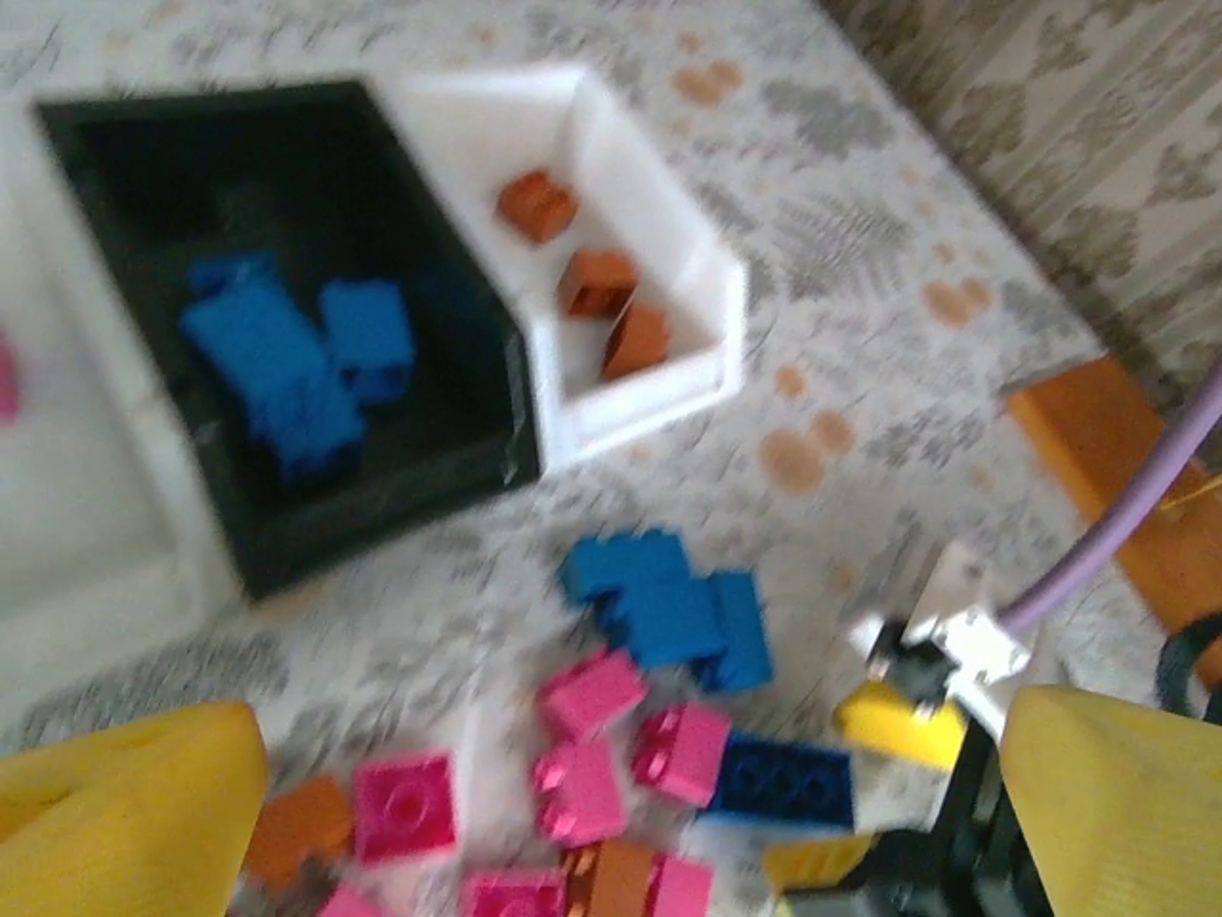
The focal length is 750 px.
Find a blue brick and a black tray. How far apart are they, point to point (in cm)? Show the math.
Blue brick: pixel (787, 784), depth ~ 29.6 cm
Black tray: pixel (298, 172), depth ~ 32.1 cm
Offset across the image ~ 32.7 cm
Depth offset = 32.1 - 29.6 = 2.5 cm
Total distance = sqrt(offset across the image**2 + depth offset**2) = sqrt(32.7**2 + 2.5**2) = 32.8 cm
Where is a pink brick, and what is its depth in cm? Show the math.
Location: (680, 740)
Opposite edges: (667, 793), (691, 704)
Size in pixels = sqrt((691 - 667)**2 + (793 - 704)**2) = 92 px
Real size ~ 3.3 cm
Depth = focal length * real size / size in pixels = 750 * 3.3 / 92 = 26.9 cm
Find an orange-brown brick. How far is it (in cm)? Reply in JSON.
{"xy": [302, 822], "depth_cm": 22.3}
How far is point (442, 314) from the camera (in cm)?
30.8
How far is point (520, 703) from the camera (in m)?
0.294
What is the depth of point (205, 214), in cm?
31.3
